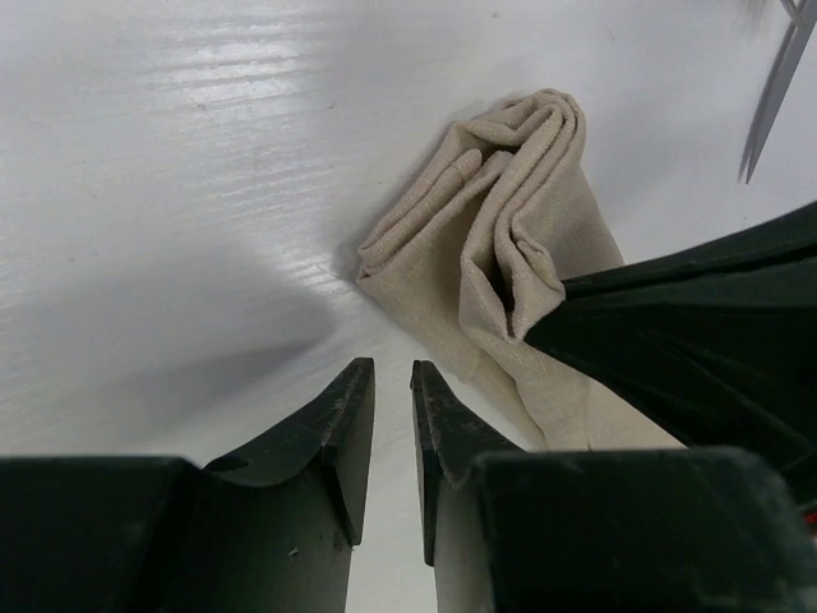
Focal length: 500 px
To reach the cloth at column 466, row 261, the hand has to go right.
